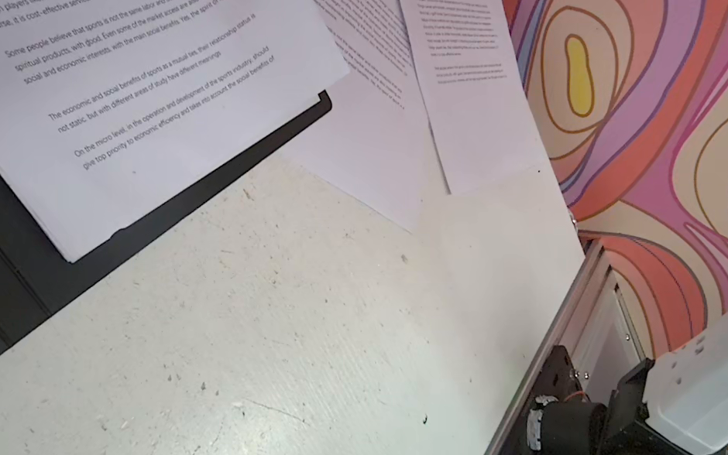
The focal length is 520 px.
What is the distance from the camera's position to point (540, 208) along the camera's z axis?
2.020ft

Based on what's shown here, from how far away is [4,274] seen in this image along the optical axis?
0.232 m

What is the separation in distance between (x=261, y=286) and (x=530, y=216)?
0.370m

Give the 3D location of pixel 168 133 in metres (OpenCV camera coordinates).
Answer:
(-0.113, -0.050, 0.302)

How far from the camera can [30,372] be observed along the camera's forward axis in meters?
0.234

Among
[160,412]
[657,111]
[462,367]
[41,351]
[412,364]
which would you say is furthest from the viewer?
[657,111]

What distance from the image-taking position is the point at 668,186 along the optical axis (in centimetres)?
65.1

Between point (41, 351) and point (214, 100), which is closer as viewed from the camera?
point (41, 351)

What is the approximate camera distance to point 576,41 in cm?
64.0

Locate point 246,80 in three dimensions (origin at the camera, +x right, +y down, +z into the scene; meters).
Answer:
(-0.078, -0.091, 0.347)

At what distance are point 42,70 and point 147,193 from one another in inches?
2.90

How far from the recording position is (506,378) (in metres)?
0.507

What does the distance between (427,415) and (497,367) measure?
0.114 m

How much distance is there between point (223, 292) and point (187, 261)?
2.9cm

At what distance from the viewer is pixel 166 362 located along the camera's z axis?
10.96 inches

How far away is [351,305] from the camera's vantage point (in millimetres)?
381

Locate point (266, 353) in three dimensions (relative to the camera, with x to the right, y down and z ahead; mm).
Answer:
(-61, 74, 323)

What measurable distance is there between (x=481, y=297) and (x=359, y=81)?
22.1cm

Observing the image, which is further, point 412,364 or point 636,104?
point 636,104

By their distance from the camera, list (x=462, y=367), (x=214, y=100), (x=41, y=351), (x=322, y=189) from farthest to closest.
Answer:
1. (x=462, y=367)
2. (x=322, y=189)
3. (x=214, y=100)
4. (x=41, y=351)

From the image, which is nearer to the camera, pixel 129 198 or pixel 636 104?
pixel 129 198

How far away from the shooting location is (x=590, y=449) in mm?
452

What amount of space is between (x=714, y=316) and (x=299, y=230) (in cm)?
61.6
